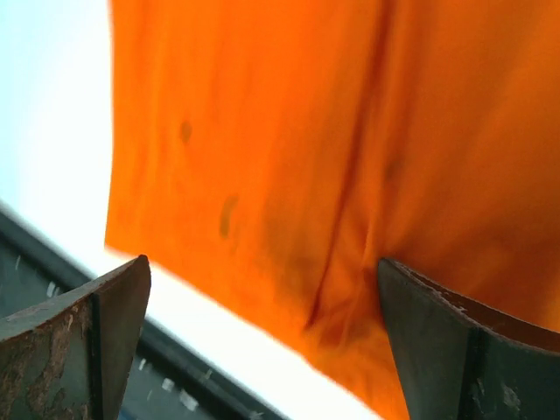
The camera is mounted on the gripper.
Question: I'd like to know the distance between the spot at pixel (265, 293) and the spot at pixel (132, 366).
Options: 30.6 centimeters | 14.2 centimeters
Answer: 14.2 centimeters

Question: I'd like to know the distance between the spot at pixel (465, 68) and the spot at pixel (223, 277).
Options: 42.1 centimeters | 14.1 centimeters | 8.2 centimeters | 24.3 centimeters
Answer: 14.1 centimeters

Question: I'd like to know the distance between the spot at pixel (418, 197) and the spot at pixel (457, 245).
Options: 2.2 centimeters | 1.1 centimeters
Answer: 2.2 centimeters

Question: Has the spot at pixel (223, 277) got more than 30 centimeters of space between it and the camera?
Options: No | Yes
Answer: No

